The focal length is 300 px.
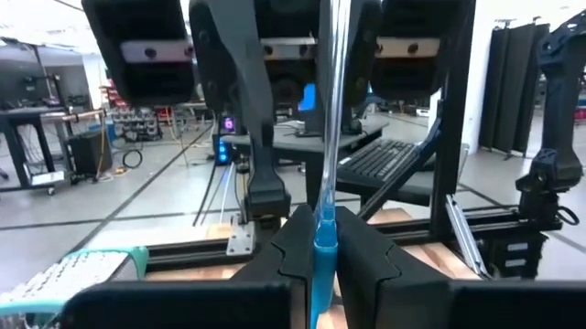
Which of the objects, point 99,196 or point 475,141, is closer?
point 99,196

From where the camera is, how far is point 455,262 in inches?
21.70

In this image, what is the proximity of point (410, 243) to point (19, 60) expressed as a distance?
4.488 m

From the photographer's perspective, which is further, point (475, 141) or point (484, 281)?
point (475, 141)

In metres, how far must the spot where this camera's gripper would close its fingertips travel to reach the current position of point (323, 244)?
0.022

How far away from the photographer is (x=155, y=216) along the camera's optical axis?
2833mm

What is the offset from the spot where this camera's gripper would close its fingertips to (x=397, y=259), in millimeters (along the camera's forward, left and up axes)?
(-43, -13, -2)

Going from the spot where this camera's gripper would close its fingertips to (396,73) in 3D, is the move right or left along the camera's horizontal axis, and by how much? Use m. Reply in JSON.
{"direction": "right", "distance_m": 0.049}

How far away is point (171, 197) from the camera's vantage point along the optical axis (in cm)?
326.6

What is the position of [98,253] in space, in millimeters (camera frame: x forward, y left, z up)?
(470, 316, -138)

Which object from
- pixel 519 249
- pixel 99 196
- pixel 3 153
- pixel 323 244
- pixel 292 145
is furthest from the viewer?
pixel 3 153

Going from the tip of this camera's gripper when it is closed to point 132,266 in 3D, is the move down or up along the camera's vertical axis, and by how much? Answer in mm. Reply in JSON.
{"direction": "down", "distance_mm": 144}

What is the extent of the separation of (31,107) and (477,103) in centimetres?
560.4

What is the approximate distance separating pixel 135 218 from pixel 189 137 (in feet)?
10.463

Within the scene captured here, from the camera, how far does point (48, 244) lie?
2.406 metres

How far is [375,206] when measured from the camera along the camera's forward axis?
576 mm

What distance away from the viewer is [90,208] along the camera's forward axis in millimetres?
3048

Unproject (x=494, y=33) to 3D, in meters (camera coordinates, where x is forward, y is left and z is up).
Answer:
(3.798, -2.580, 1.737)

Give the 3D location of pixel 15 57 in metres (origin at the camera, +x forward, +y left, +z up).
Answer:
(3.257, 3.106, 1.222)

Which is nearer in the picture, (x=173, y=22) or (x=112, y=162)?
(x=173, y=22)

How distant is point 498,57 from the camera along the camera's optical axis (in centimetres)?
381.0

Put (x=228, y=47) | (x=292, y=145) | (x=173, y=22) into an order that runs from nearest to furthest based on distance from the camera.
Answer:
(x=228, y=47), (x=173, y=22), (x=292, y=145)

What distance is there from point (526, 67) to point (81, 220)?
522.0 cm

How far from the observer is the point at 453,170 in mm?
567

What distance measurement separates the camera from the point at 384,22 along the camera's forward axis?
0.515ft

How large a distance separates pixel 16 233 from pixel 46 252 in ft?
2.056

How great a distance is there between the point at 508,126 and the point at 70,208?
17.449 ft
